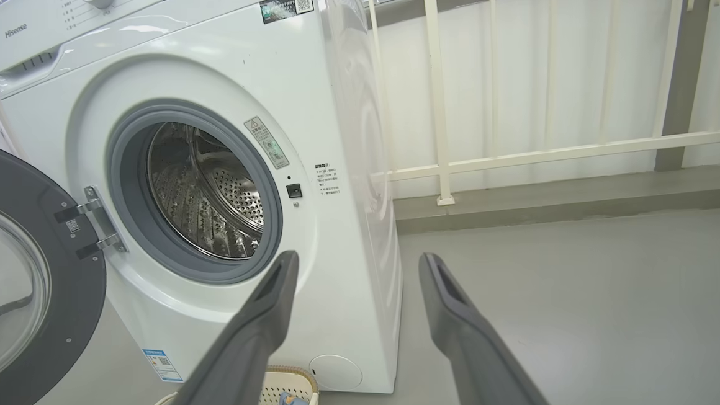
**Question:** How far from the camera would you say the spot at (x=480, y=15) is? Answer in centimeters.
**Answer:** 106.9

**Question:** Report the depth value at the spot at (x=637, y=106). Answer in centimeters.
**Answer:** 107.1

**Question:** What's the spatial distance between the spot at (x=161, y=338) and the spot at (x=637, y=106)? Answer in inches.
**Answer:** 62.0

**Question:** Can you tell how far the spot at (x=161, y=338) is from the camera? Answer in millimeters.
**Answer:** 629

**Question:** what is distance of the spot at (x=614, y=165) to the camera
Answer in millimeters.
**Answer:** 1203

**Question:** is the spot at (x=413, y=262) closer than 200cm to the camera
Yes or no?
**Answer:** yes

